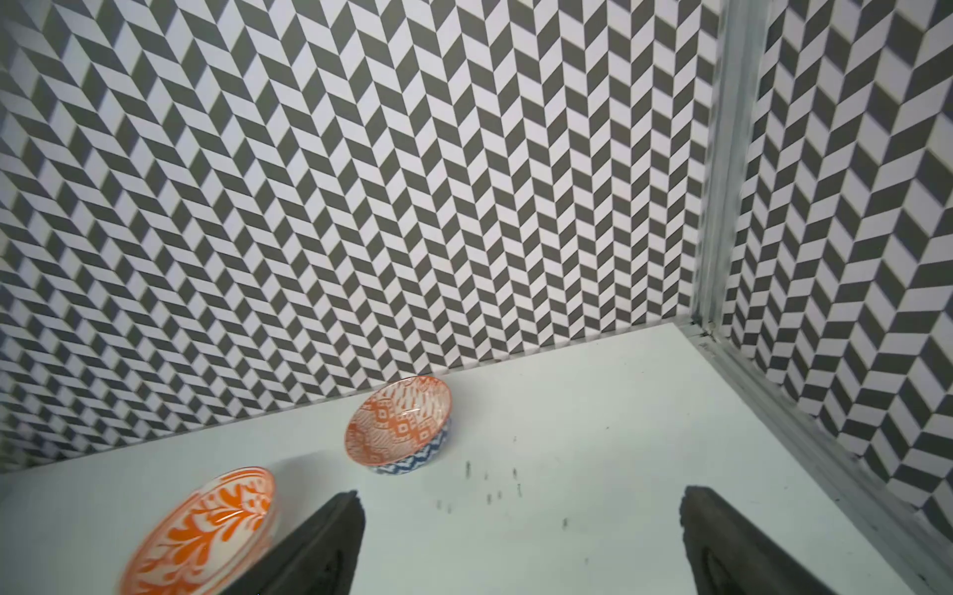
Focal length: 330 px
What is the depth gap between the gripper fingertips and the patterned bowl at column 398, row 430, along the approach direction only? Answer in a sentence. Only counting the approach direction, the patterned bowl at column 398, row 430 is forward of the fingertip plane by 24.0 cm.
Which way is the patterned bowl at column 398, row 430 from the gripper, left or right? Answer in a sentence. To reach the patterned bowl at column 398, row 430, the hand has to go left.
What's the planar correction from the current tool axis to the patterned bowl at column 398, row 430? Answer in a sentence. The sideways and vertical offset from the gripper's axis to the patterned bowl at column 398, row 430 is 13.0 cm to the left and 21.6 cm down.
